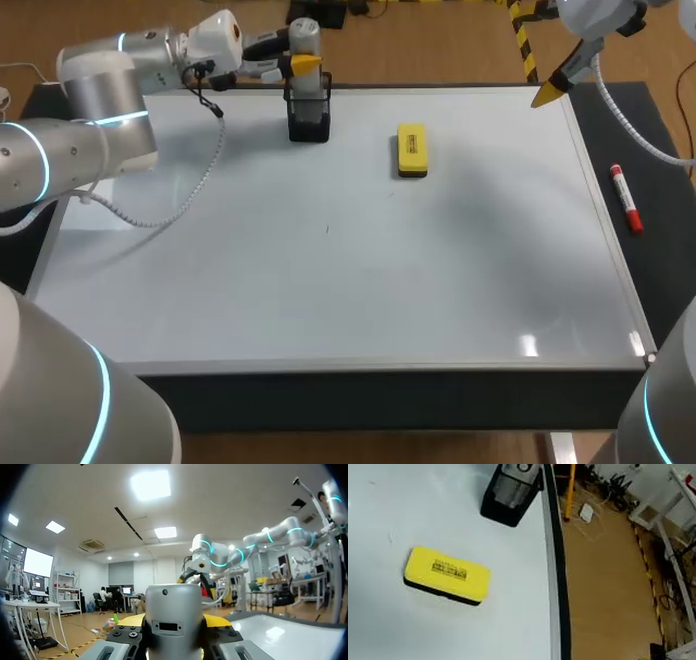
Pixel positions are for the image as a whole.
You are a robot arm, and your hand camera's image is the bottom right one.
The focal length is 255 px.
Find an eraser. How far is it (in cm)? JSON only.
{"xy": [447, 575], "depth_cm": 33.0}
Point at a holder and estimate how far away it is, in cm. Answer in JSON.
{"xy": [508, 493], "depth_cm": 40.2}
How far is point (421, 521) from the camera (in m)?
0.391
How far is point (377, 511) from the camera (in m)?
0.371
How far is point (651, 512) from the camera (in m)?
2.682
